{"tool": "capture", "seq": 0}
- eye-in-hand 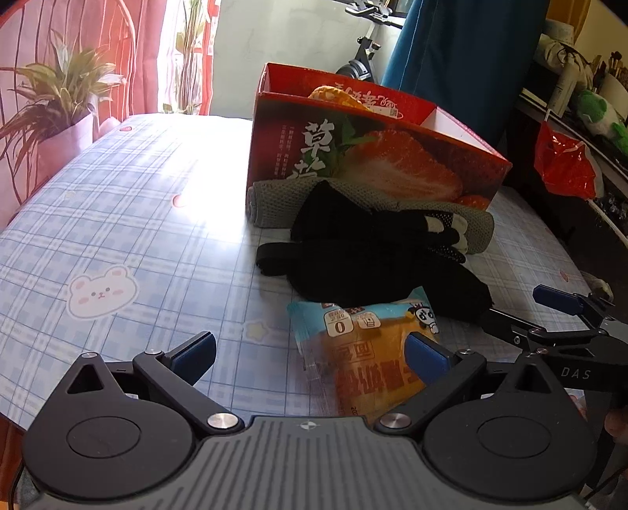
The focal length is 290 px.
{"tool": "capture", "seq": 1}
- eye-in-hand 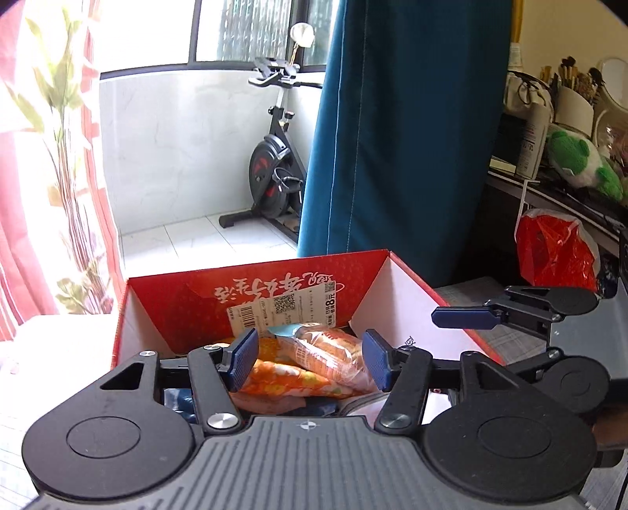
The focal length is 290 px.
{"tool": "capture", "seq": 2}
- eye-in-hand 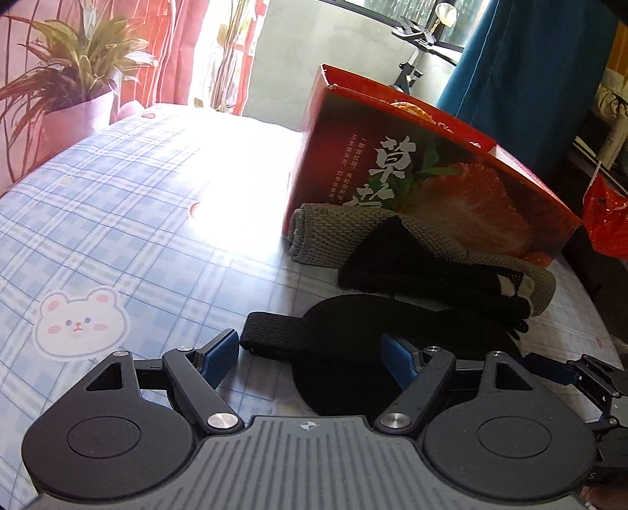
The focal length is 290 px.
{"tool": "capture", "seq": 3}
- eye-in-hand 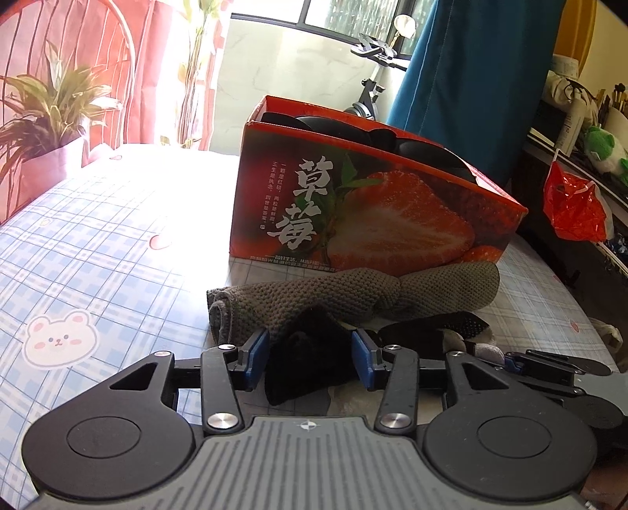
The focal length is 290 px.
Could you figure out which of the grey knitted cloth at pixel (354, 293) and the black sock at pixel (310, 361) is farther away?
the grey knitted cloth
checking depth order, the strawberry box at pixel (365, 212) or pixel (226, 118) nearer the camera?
the strawberry box at pixel (365, 212)
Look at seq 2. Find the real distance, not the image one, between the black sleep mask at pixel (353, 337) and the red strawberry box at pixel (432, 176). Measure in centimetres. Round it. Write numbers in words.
thirteen centimetres
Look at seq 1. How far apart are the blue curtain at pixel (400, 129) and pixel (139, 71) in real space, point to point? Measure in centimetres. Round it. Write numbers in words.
one hundred seventy-three centimetres
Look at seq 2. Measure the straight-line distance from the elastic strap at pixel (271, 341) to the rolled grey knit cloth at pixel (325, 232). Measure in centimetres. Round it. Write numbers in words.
eight centimetres
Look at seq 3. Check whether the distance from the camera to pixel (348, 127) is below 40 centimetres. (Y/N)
Y
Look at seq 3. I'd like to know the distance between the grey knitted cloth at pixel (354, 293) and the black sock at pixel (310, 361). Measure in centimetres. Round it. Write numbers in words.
seven centimetres
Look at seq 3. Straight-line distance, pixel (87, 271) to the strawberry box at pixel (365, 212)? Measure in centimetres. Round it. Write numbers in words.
twenty-six centimetres
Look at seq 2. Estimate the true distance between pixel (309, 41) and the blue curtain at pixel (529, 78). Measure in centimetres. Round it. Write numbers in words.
one hundred sixty-four centimetres
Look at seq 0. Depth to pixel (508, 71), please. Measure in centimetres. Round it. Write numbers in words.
forty centimetres
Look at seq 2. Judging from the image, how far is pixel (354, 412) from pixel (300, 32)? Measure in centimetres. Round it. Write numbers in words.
two hundred three centimetres
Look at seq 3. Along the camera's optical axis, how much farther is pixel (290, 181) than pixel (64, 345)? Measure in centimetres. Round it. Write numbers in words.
eight centimetres
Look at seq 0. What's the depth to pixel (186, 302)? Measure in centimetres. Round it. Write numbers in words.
twenty-two centimetres
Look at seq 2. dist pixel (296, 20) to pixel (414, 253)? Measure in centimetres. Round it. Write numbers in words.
one hundred ninety-four centimetres
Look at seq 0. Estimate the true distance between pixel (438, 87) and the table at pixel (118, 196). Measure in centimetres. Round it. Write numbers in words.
sixty centimetres
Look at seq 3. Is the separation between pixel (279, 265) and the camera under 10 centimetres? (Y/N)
N
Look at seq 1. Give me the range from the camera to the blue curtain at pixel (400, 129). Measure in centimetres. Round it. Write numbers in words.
thirty-six centimetres
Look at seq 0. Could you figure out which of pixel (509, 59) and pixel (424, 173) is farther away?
pixel (509, 59)
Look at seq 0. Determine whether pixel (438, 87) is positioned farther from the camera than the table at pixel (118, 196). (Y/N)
Y
